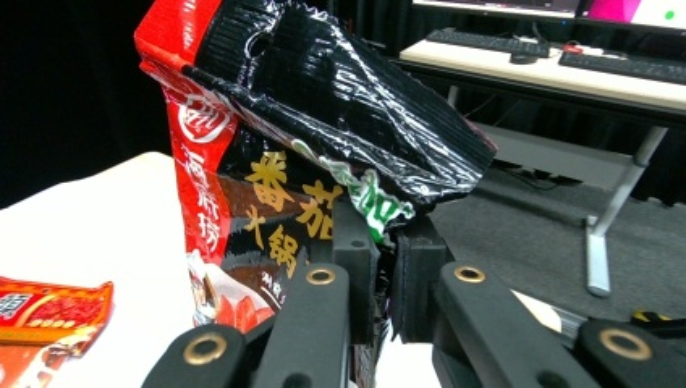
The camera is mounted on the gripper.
Need the closer of the surface at (25, 295) and the surface at (204, 133) to the camera.
the surface at (204, 133)
Distance from camera to the surface at (130, 265): does it exceed 300 millimetres? Write 1 for yes and 0 for no.
1
The surface at (448, 312) vs the surface at (275, 183): is the first one farther from the camera? Write 1 for yes and 0 for no.
0
Taking 660 millimetres as the threshold, is the surface at (652, 105) beyond it from the camera? Write 1 for yes and 0 for no.
1
dist the surface at (448, 312) to the surface at (652, 105)? No need to be exact.
1103 millimetres
How far is the surface at (25, 295) to the surface at (204, 133)? No need to be exact.
433 millimetres
i need the depth for the surface at (413, 54)
No need to be exact.
1132 millimetres
